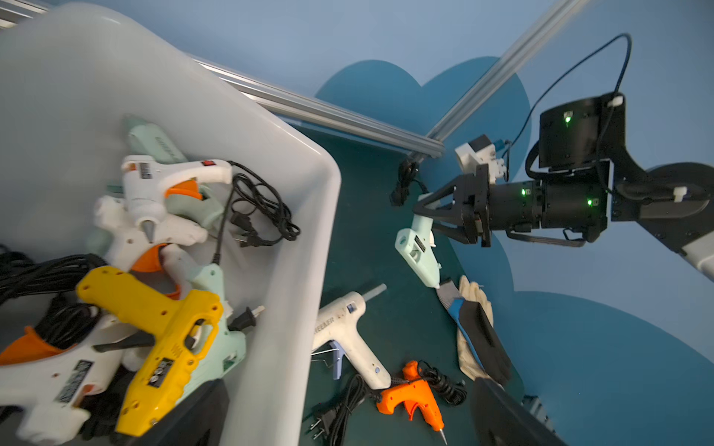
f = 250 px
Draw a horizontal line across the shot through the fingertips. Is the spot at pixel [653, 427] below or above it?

Below

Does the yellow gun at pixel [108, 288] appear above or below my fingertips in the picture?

Above

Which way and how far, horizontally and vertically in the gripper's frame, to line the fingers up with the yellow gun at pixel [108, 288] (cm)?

Left by 20.4 centimetres / down by 4.0 centimetres

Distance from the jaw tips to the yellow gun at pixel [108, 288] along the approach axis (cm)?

10.7 centimetres

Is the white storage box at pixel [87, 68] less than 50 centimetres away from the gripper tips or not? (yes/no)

Yes

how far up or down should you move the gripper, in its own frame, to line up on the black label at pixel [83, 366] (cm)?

Down by 7.8 centimetres

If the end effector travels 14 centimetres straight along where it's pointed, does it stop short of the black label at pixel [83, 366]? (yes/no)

No

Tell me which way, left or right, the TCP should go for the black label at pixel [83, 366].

Left

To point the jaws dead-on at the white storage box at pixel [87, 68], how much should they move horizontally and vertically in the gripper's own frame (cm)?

Left by 27.0 centimetres / up by 12.0 centimetres

